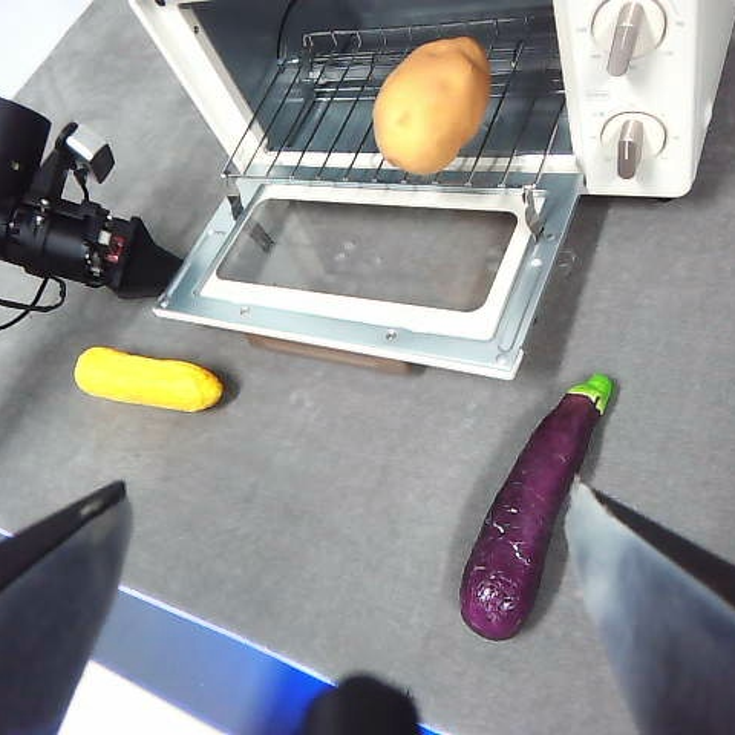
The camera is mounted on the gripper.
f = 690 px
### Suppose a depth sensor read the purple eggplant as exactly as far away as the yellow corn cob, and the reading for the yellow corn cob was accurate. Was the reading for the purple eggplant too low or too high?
too high

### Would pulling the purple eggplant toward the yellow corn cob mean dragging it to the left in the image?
yes

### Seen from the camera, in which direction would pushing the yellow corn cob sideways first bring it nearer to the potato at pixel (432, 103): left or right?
right

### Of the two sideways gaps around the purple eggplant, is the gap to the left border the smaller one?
no

